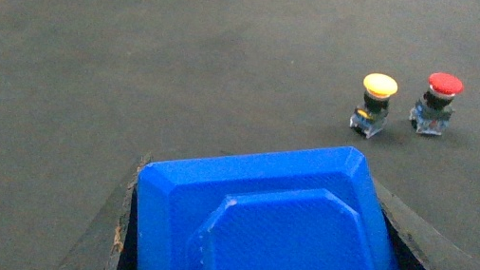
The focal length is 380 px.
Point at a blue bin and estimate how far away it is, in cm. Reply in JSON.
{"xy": [282, 227], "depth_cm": 6.4}
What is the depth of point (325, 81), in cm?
61.2
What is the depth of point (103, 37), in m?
0.729
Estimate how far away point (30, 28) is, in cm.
75.7
